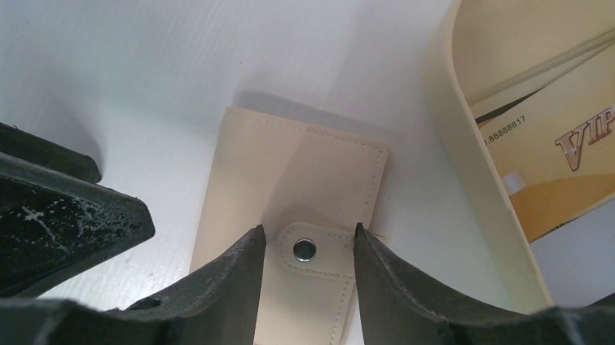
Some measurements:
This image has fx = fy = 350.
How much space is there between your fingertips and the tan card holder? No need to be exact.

1 inch

